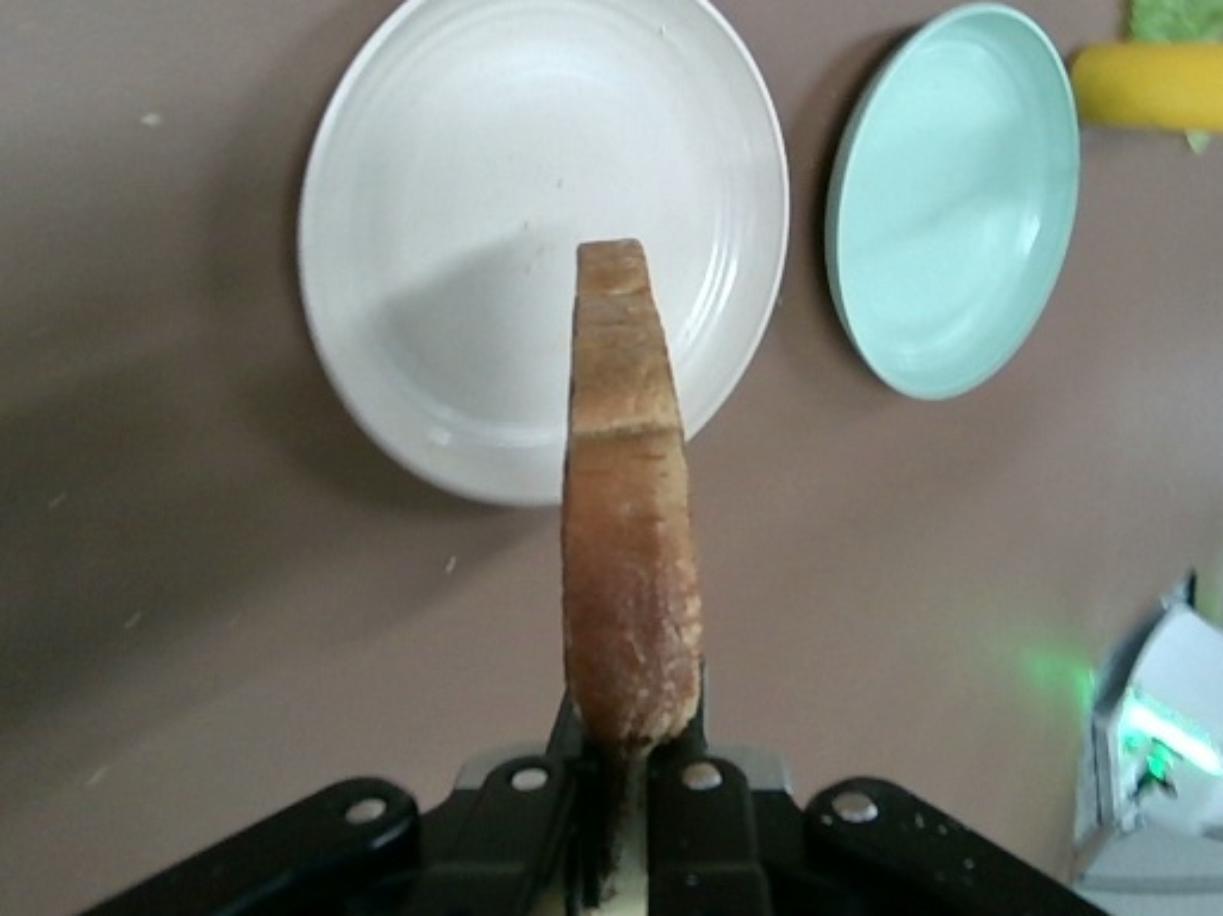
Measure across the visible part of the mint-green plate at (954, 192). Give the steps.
Physical size ≈ 19.9 cm
Edges: (914, 394), (991, 5)
Apparent size = √((991 − 914)² + (394 − 5)²) = 397 px
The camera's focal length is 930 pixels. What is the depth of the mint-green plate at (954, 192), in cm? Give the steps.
Distance = focal length × physical size / apparent size = 930 × 19.9 / 397 = 46.6 cm
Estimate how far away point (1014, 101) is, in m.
0.507
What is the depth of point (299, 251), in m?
0.281
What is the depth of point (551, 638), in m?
0.403
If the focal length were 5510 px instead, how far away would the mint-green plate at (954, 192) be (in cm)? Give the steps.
Distance = focal length × physical size / apparent size = 5510 × 19.9 / 397 = 276.2 cm
